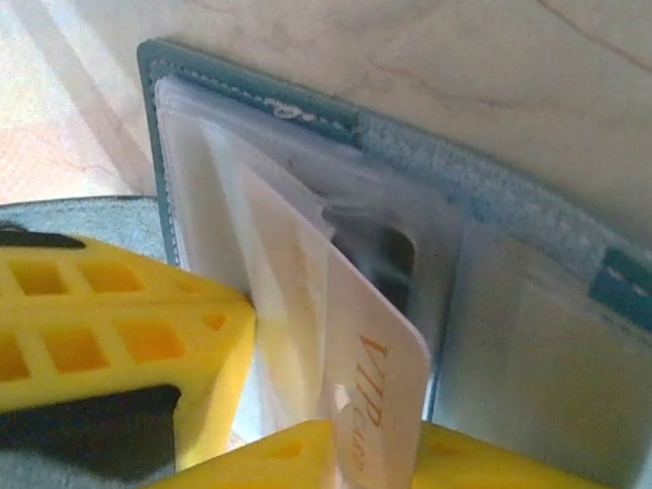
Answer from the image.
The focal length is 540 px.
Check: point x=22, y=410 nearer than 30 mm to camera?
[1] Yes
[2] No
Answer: [2] No
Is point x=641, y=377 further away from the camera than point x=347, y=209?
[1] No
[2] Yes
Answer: [1] No
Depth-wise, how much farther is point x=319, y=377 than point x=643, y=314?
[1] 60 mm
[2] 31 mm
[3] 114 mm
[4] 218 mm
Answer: [2] 31 mm
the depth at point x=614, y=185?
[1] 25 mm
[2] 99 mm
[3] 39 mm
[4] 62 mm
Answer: [4] 62 mm
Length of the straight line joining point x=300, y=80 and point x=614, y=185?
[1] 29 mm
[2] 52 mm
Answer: [2] 52 mm
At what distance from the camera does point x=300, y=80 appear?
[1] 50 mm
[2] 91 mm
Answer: [2] 91 mm
